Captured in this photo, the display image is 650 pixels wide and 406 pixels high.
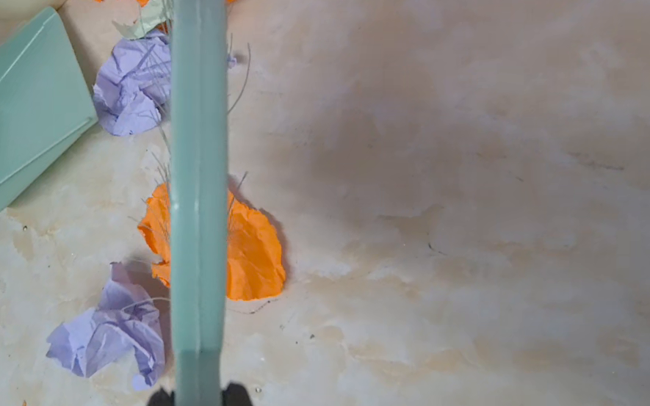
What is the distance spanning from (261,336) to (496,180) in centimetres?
13.1

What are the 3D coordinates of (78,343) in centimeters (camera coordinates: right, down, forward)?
(-12.7, 6.8, 24.3)

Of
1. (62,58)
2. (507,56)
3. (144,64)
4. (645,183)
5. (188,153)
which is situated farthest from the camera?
(62,58)

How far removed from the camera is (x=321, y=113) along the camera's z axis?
0.920 ft

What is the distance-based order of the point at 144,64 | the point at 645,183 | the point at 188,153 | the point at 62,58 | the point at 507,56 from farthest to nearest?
the point at 62,58
the point at 144,64
the point at 507,56
the point at 645,183
the point at 188,153

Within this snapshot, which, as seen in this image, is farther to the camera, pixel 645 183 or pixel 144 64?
pixel 144 64

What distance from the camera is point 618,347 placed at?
0.749 feet

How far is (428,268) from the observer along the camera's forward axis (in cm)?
24.9

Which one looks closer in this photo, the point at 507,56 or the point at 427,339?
the point at 427,339

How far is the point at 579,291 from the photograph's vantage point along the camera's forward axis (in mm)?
235

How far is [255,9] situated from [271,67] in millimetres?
45

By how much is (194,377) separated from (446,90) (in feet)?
0.711

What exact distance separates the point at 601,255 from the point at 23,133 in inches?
14.10

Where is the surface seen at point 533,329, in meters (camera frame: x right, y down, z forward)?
(0.078, 0.045, 0.235)

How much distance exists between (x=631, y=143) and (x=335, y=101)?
0.415 ft

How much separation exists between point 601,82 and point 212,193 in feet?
0.732

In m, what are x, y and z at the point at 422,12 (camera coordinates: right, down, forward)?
(0.050, -0.098, 0.280)

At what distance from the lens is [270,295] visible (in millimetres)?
260

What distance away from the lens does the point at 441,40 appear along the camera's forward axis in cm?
27.3

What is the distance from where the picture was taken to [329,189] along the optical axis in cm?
26.9

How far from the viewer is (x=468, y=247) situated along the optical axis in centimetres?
24.7

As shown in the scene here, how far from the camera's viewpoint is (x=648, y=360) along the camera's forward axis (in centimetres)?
22.6

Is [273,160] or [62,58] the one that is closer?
[273,160]
